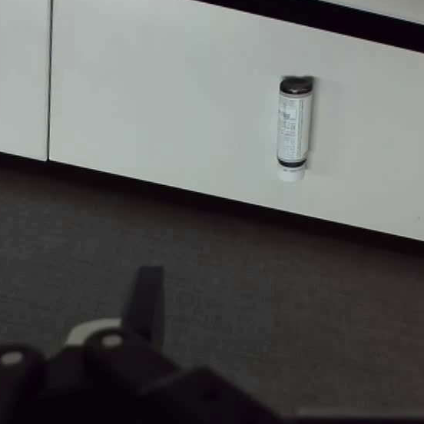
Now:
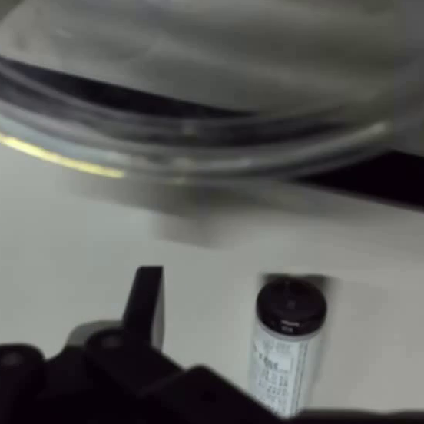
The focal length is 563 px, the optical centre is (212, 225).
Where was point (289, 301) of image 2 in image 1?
[295, 84]
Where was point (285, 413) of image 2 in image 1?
[295, 150]
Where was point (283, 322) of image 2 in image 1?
[291, 90]
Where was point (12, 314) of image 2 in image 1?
[160, 106]
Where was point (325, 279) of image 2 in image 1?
[313, 79]
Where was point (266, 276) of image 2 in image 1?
[285, 78]
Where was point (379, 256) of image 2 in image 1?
[338, 64]
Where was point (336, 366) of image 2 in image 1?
[323, 139]
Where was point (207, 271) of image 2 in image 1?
[256, 76]
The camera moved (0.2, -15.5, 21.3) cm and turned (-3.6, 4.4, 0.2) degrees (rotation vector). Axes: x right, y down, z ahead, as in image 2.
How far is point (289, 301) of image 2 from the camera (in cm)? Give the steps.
In image 1: (295, 84)
Lens distortion: small
With the camera's turn undone = (295, 84) rotated by (3.6, -4.4, -0.2) degrees = (252, 47)
Shift in y = 47 - 301 = -254 px
Pixels from centre = 47 - 225 = -178 px
Depth = (focal length * move down - pixels from centre * move ahead) / shift = (563 * (-15.5) - (-178) * 21.3) / (-254) = (-8726.5 - (-3791.4)) / (-254) = -4935.1 / (-254) = 19.4 cm
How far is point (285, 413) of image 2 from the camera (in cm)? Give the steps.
In image 1: (295, 150)
Lens distortion: small
With the camera's turn undone = (295, 150) rotated by (3.6, -4.4, -0.2) degrees = (252, 114)
Shift in y = 114 - 413 = -299 px
Pixels from centre = 114 - 225 = -111 px
Depth = (focal length * move down - pixels from centre * move ahead) / shift = (563 * (-15.5) - (-111) * 21.3) / (-299) = (-8726.5 - (-2364.3)) / (-299) = -6362.2 / (-299) = 21.3 cm
